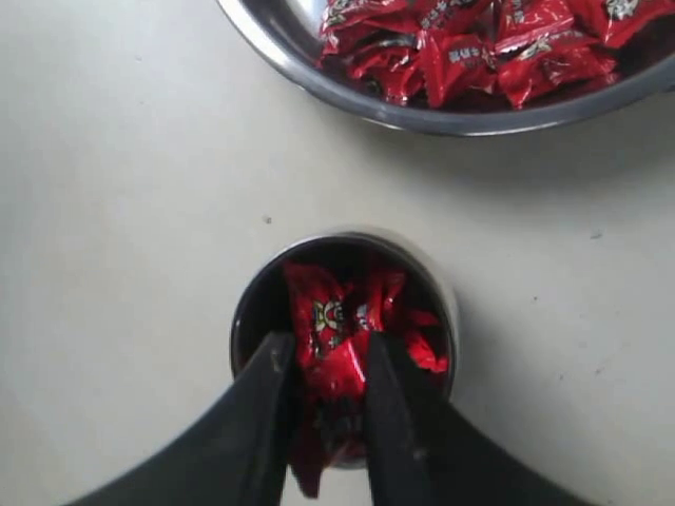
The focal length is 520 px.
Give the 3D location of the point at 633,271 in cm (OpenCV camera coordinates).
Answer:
(11.8, 1.6, 20.8)

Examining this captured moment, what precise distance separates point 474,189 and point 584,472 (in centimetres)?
12.2

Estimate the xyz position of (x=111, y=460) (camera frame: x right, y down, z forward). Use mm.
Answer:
(-105, 108, 246)

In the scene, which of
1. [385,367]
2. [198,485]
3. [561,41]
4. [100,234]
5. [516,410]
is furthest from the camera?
[100,234]

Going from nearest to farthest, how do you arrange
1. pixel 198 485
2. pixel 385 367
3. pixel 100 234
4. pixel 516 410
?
pixel 198 485, pixel 385 367, pixel 516 410, pixel 100 234

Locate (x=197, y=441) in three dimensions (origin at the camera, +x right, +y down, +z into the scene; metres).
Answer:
(-0.017, 0.027, 0.066)

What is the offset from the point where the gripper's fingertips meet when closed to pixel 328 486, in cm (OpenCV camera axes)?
(-0.3, 7.9, 10.7)

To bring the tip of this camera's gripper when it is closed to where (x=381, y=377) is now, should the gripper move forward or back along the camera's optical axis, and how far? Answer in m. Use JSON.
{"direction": "back", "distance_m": 0.029}

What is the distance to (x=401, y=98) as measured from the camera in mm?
203

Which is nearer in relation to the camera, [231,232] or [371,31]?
[371,31]

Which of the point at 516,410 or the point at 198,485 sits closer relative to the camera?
the point at 198,485

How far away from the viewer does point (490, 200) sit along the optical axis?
0.218 metres

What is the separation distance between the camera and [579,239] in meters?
0.212

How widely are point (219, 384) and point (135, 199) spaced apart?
0.311 ft

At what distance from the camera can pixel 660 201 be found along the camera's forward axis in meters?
0.207

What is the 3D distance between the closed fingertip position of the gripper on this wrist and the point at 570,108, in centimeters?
11.4

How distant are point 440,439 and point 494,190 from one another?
16.5 cm

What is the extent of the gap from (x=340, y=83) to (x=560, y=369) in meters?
0.143

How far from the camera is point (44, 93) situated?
0.843 ft

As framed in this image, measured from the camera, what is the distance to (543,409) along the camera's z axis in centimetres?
21.3

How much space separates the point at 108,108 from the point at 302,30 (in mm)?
101

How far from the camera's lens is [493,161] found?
219mm

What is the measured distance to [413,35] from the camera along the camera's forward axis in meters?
0.197

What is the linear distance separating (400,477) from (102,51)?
0.250 meters

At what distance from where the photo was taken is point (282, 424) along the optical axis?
0.078 metres

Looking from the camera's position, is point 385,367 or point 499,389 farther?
point 499,389

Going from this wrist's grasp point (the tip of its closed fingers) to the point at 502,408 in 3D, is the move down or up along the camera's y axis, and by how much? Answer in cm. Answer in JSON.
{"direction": "down", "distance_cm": 4.1}
